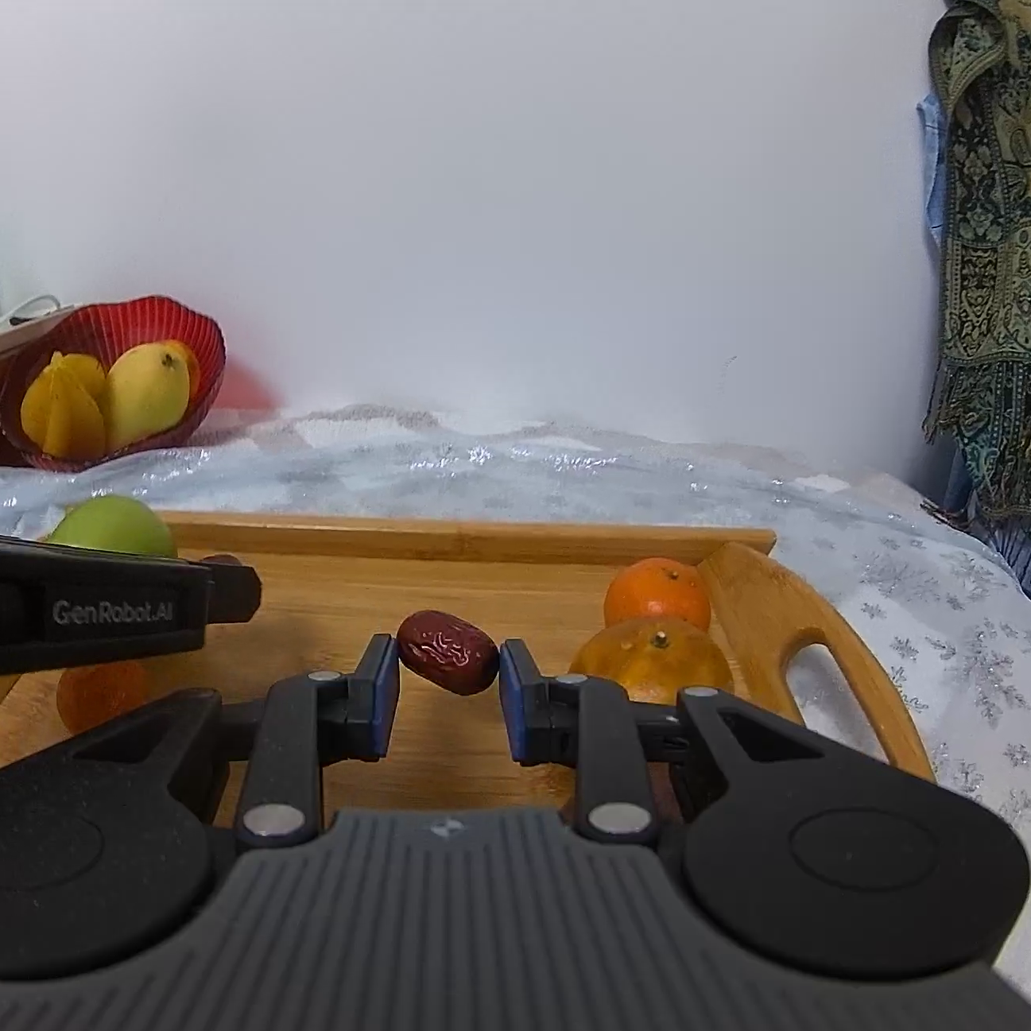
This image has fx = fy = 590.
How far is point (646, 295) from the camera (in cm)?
50.3
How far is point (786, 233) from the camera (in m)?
0.448
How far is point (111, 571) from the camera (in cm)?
9.7
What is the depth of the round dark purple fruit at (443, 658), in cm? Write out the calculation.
Physical size ≈ 1.8 cm
Endpoints: (432, 682), (463, 620)
Size in pixels = √((463 - 432)² + (682 - 620)²) = 69 px
Depth = focal length · physical size / size in pixels = 590 · 1.8 / 69 = 15.4 cm
